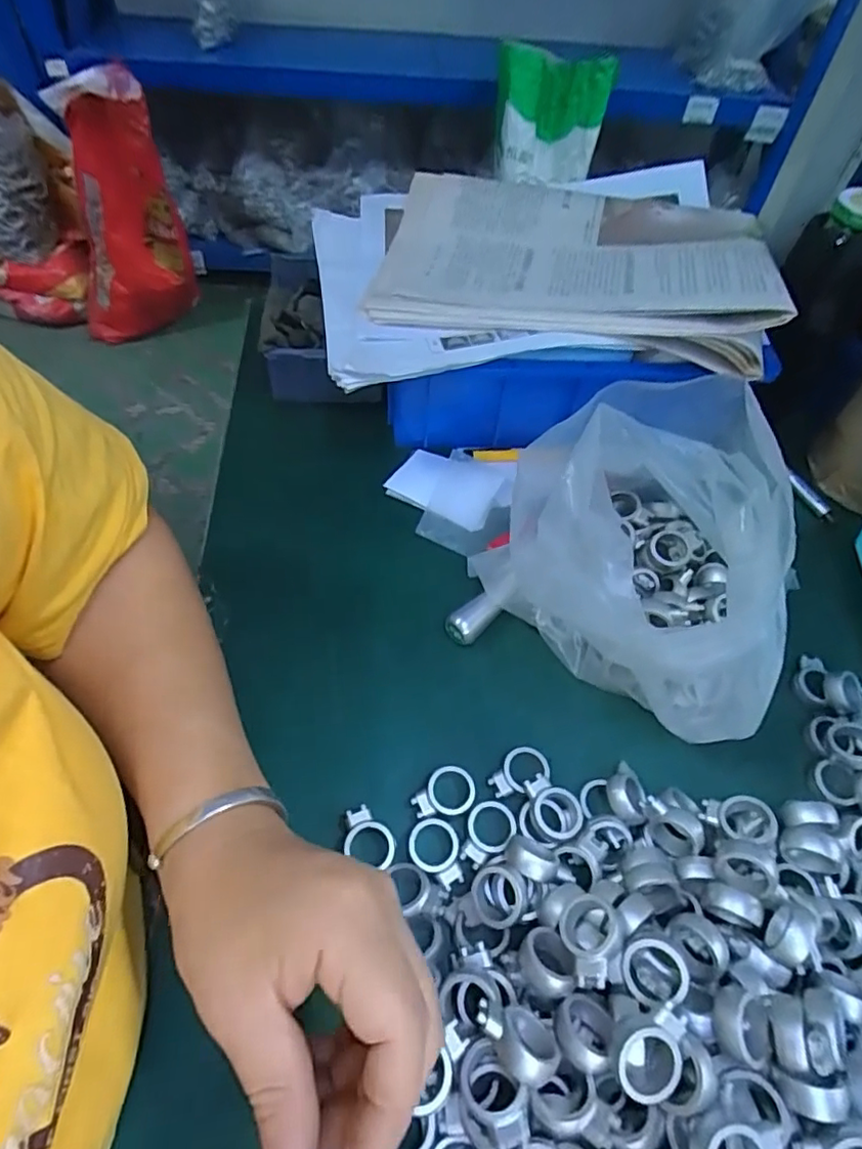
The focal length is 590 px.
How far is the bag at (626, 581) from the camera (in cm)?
33.3
